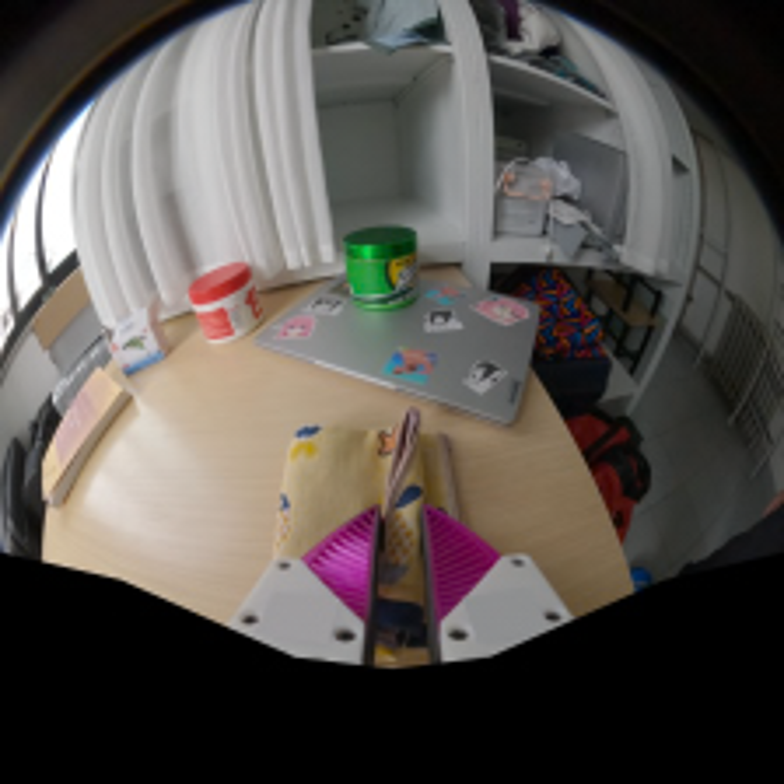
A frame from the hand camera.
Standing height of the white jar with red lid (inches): 3
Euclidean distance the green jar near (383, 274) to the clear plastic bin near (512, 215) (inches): 13
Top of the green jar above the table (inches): 4
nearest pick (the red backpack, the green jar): green jar
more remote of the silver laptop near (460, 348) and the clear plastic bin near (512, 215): clear plastic bin
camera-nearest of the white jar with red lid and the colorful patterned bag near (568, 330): white jar with red lid
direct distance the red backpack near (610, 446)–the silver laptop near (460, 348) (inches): 34
